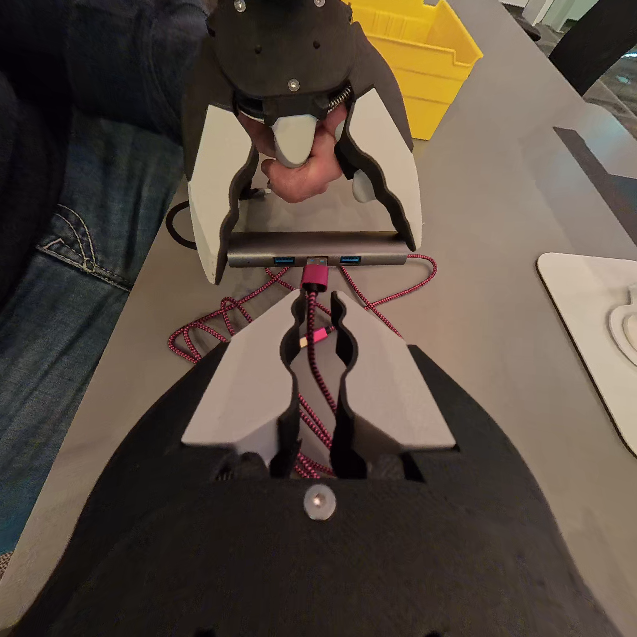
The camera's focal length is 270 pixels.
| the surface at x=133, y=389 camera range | 189 millimetres |
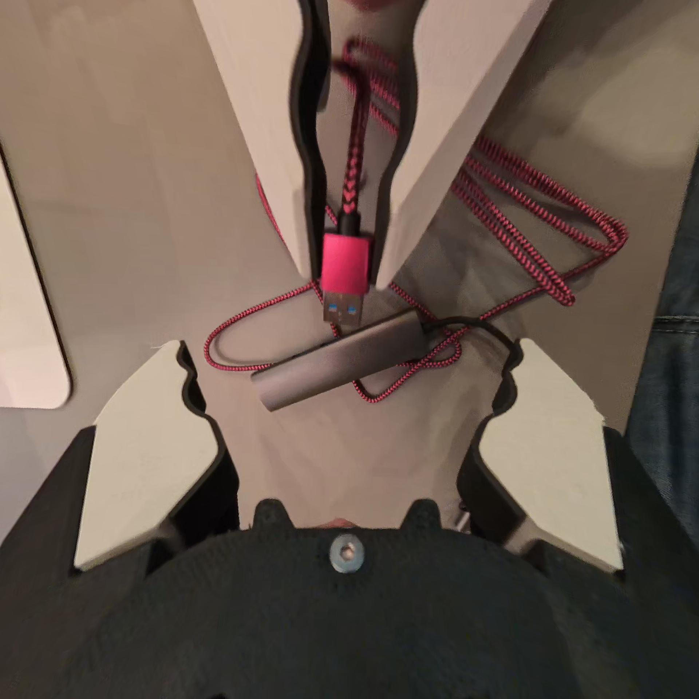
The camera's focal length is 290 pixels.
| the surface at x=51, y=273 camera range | 222 millimetres |
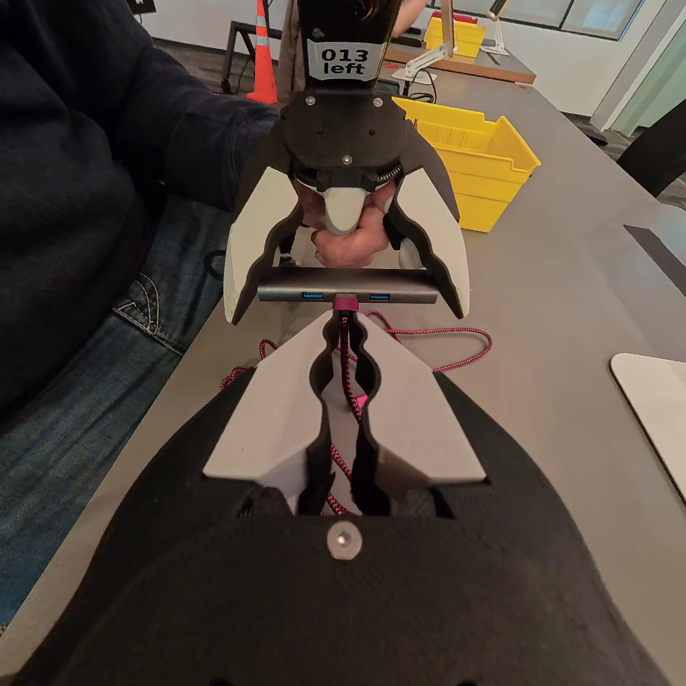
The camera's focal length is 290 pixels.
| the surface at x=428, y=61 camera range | 1133 millimetres |
